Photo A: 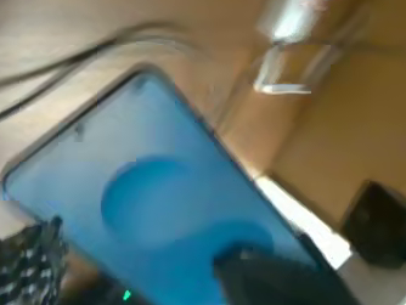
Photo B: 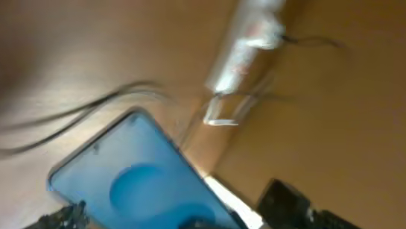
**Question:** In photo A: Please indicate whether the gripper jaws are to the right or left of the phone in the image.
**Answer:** right

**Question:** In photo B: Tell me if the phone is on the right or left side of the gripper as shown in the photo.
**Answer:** left

